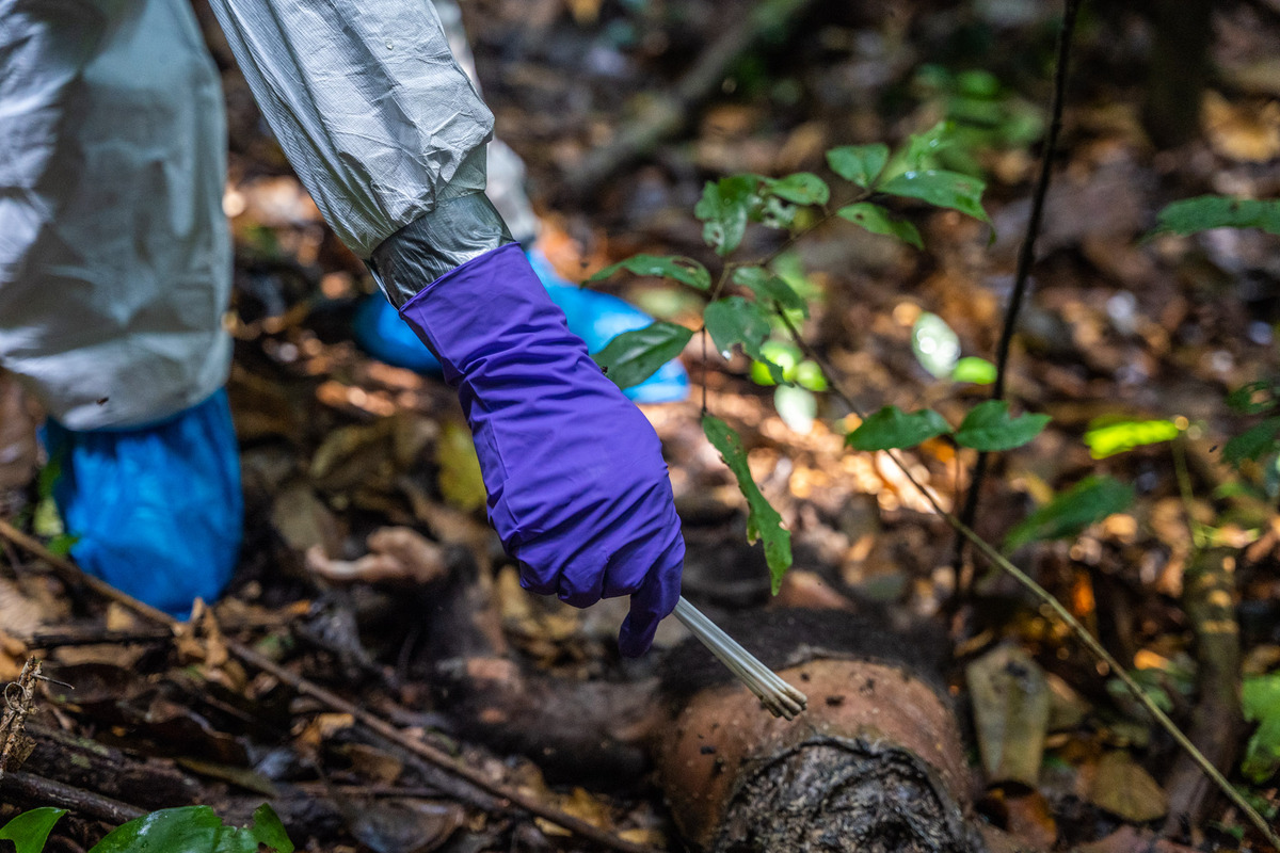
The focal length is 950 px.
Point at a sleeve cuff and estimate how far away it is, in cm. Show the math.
Location: (436, 245)
Edge pixels: (378, 280), (497, 211)
Size in the image = √((497 - 378)² + (280 - 211)²) = 138 px
Actual size ≈ 6.4 cm
Distance = focal length · actual size / size in the image = 950 · 6.4 / 138 = 44.1 cm
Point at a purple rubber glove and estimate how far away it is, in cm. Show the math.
Location: (555, 443)
Edge pixels: (462, 267), (654, 630)
Size in the image = √((654 - 462)² + (630 - 267)²) = 411 px
Actual size ≈ 18.7 cm
Distance = focal length · actual size / size in the image = 950 · 18.7 / 411 = 43.2 cm
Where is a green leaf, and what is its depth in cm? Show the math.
Location: (754, 500)
Edge pixels: (709, 415), (781, 584)
Size in the image = √((781 - 709)² + (584 - 415)²) = 184 px
Actual size ≈ 8.9 cm
Distance = focal length · actual size / size in the image = 950 · 8.9 / 184 = 46.0 cm
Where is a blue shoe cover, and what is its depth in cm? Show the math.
Location: (568, 295)
Edge pixels: (352, 324), (683, 365)
Size in the image = √((683 - 352)² + (365 - 324)²) = 334 px
Actual size ≈ 30.5 cm
Distance = focal length · actual size / size in the image = 950 · 30.5 / 334 = 86.8 cm
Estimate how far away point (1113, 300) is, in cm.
99.6
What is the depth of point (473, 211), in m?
0.444
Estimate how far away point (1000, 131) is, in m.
1.205
